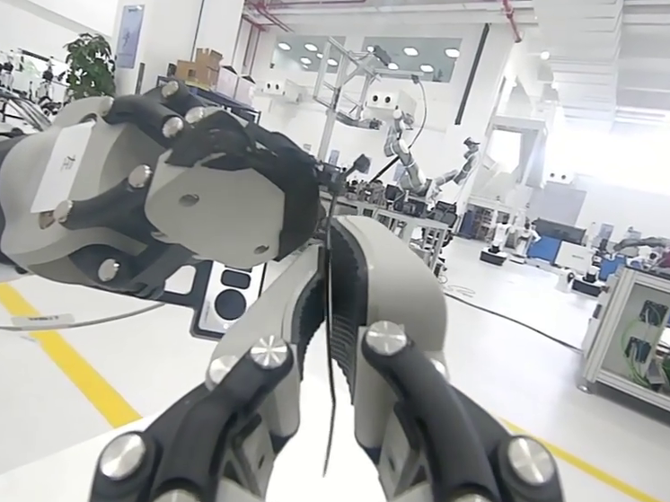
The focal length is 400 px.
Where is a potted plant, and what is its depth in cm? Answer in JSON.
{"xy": [88, 57], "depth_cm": 479.8}
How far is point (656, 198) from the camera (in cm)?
604.7
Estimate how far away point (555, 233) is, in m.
6.473
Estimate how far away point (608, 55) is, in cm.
547.1
